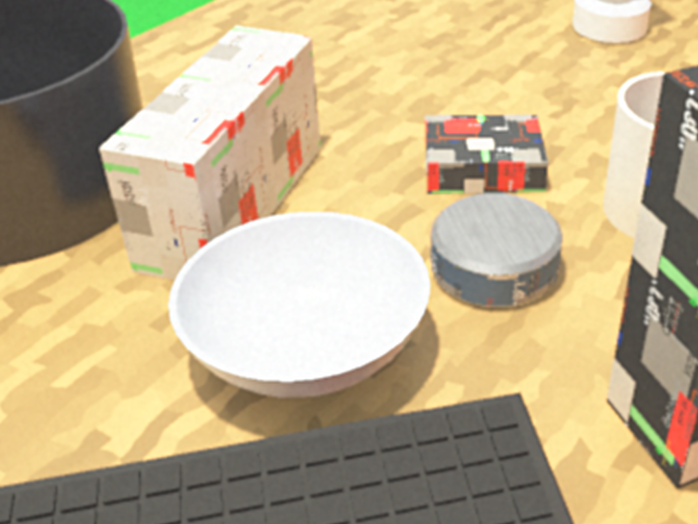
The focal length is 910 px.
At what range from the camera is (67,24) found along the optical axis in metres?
0.72

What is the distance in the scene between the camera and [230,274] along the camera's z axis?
0.57m

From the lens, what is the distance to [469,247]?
1.846 feet

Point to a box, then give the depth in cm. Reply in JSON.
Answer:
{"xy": [213, 149], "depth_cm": 56.0}

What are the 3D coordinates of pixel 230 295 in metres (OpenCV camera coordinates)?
(-0.069, 0.020, 0.566)

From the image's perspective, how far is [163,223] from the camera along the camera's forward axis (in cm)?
57.9

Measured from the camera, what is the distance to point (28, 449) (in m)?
0.51

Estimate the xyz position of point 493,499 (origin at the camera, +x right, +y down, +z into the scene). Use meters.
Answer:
(0.071, 0.115, 0.439)

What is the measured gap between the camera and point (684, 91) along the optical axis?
36.2 centimetres

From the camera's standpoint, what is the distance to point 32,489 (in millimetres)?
466

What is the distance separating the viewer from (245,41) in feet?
2.17
